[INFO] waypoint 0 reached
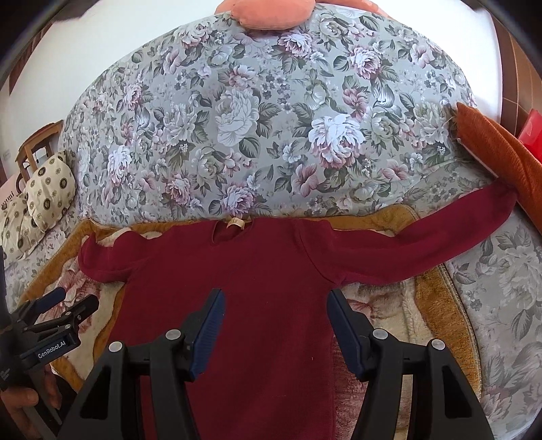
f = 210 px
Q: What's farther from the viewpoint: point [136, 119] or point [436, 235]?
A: point [136, 119]
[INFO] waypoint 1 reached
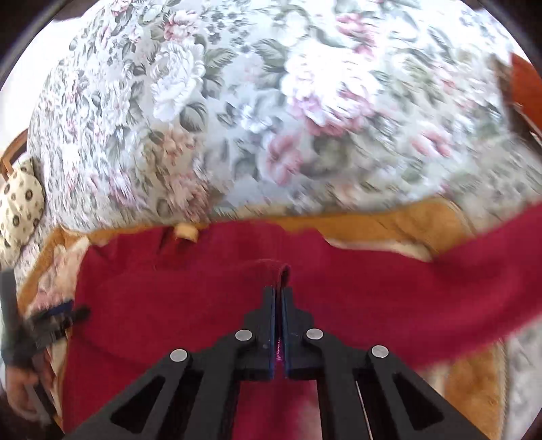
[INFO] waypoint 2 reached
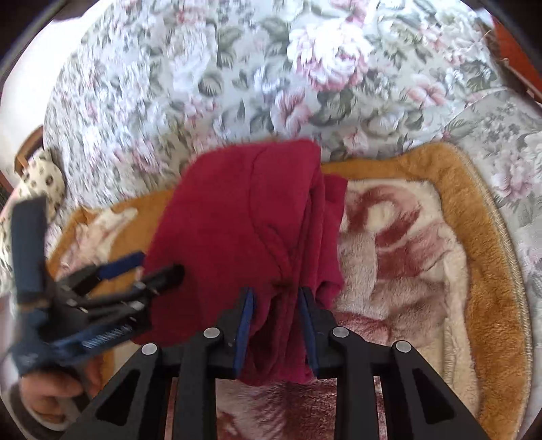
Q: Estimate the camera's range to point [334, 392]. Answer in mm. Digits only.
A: 118
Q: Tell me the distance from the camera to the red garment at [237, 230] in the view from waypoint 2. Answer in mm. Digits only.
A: 158
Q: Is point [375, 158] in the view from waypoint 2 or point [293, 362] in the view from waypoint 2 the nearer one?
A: point [293, 362] in the view from waypoint 2
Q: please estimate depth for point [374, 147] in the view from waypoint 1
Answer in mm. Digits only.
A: 212
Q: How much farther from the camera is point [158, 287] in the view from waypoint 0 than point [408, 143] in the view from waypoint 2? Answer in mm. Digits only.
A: 92
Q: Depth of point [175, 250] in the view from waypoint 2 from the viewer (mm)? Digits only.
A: 173
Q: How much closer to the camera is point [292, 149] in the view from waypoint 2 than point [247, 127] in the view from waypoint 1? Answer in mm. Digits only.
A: 43
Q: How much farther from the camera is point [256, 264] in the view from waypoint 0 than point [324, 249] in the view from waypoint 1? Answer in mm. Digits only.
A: 132
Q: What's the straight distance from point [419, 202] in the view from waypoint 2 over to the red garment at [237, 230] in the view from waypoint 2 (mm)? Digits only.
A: 192
